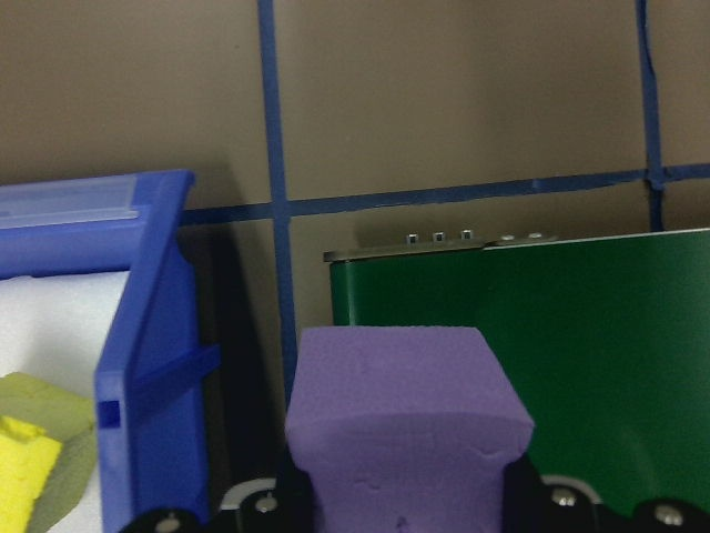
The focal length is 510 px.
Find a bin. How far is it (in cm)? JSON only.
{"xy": [92, 224], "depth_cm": 26.3}
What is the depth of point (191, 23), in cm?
32.7
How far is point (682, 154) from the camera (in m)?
0.33
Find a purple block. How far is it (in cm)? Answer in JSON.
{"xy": [407, 421], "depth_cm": 11.8}
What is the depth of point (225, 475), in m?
0.33
